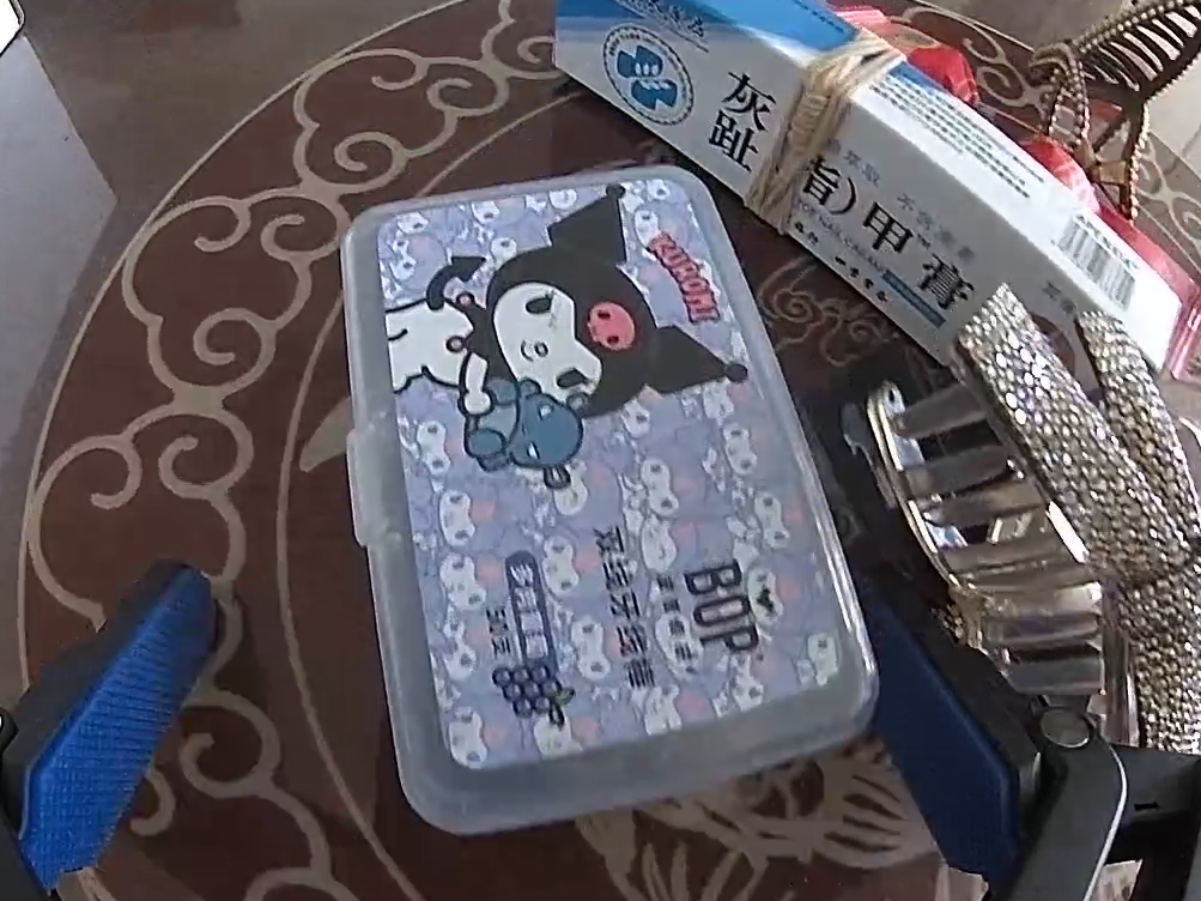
Operator: The white container at <599, 533> less wide than 3 cm?
Robot: no
Operator: Who's closer to the camera, the white container at <599, 533> or the blue-and-white carton? Tell me briefly.
Robot: The white container, by the look of it.
